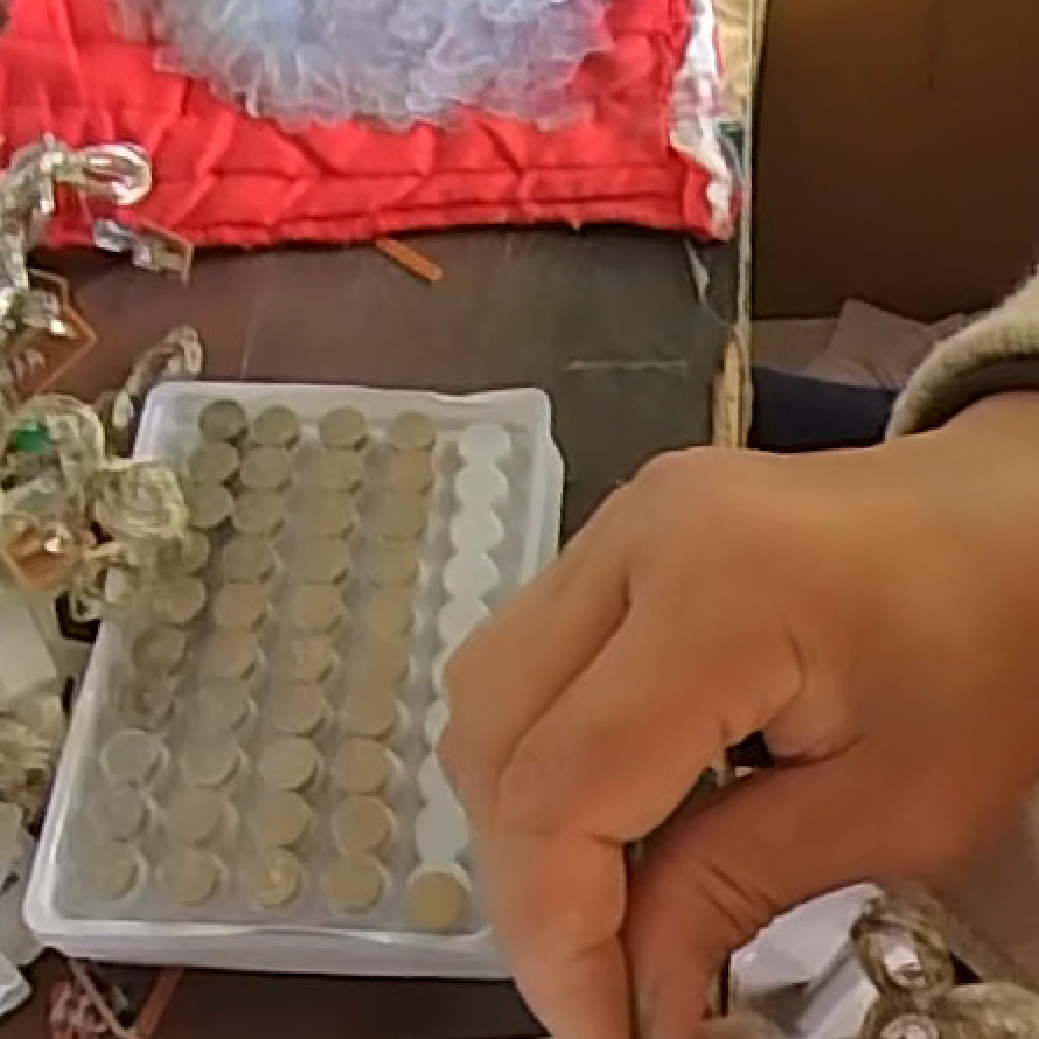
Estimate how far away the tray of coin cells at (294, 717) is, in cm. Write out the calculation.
Endpoints: (294, 383), (294, 974)
Actual span ~ 12.9 cm
Span in pixels = 974 - 383 = 591 px
Focal length ~ 1460 px
Depth = focal length * actual span / span in pixels = 1460 * 12.9 / 591 = 31.9 cm
